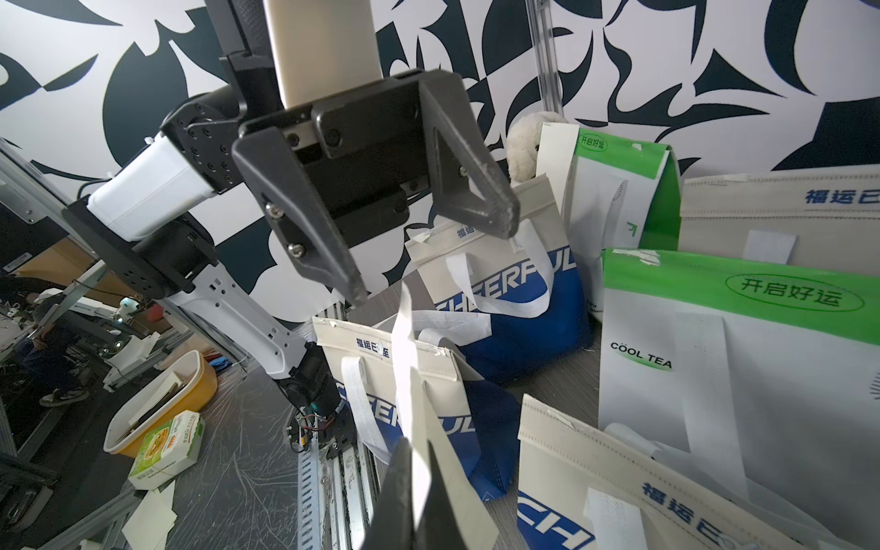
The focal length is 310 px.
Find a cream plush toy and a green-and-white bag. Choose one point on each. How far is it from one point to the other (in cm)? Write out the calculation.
Cream plush toy: pixel (524, 136), depth ~ 60.7 cm
Green-and-white bag: pixel (740, 348), depth ~ 19.7 cm
Offset across the image ~ 30.2 cm
Depth offset = 60.7 - 19.7 = 41.0 cm
Distance = sqrt(offset across the image**2 + depth offset**2) = sqrt(30.2**2 + 41.0**2) = 50.9 cm
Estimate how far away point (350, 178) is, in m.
0.159
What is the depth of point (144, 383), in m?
1.052
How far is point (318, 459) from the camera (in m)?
0.541
